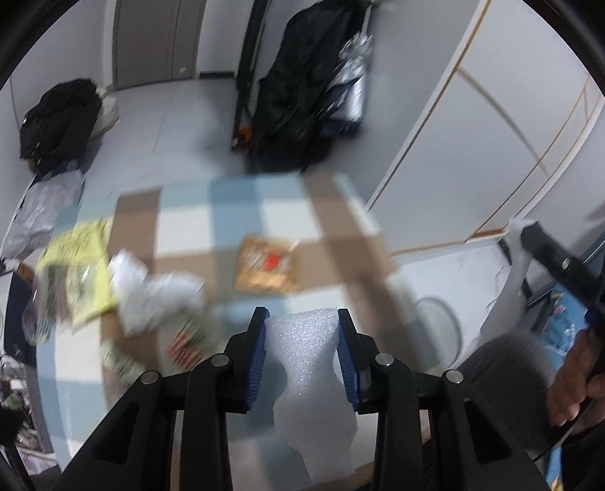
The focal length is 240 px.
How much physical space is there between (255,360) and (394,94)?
1.402 feet

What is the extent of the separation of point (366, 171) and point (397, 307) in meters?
0.279

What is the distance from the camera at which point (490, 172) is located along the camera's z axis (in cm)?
49.1

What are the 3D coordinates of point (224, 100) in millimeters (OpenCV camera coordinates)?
(-560, -1063, 1425)

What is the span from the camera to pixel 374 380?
0.071 m

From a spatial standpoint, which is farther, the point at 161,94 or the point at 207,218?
the point at 161,94

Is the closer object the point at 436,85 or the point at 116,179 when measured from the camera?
the point at 436,85

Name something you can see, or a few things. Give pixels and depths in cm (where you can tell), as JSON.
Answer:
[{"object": "green wrapper", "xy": [121, 361], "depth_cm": 14.4}, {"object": "checked table", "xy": [239, 203], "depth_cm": 28.3}, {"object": "white foam sheet", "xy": [308, 365], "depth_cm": 9.6}, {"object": "yellow plastic bag", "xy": [76, 272]}, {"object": "brown sachet", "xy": [268, 268], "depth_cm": 23.6}, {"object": "red-and-white wrapper", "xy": [187, 342], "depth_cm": 16.3}]

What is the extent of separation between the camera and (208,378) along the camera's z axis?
63mm

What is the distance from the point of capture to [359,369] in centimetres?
7.5

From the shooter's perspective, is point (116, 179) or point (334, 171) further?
point (116, 179)

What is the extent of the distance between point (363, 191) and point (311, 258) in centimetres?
24.8

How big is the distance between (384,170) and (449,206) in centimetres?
34.1

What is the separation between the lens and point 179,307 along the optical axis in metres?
0.176

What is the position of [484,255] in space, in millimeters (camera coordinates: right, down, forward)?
(1140, 48, 1172)

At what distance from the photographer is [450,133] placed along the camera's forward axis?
1.106ft

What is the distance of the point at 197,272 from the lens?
218mm

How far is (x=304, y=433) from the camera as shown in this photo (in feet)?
0.267
